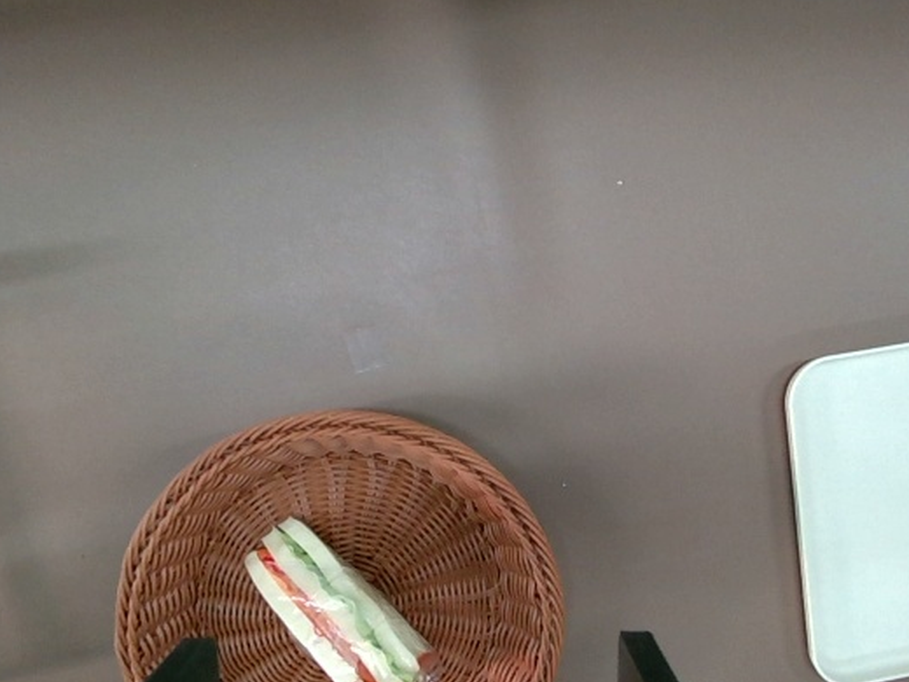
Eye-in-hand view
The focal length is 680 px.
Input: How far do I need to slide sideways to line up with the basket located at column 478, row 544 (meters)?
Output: 0.023 meters right
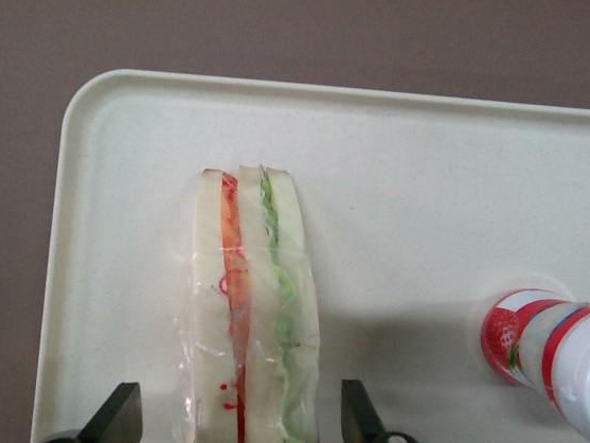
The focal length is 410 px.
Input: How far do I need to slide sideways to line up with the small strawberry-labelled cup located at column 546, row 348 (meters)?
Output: 0.119 meters right
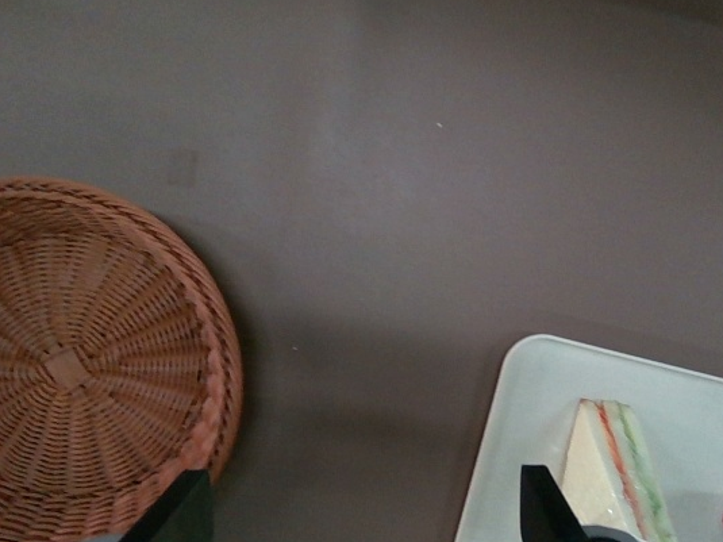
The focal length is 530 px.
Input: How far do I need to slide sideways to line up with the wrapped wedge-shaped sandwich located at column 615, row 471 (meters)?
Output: 0.180 meters right
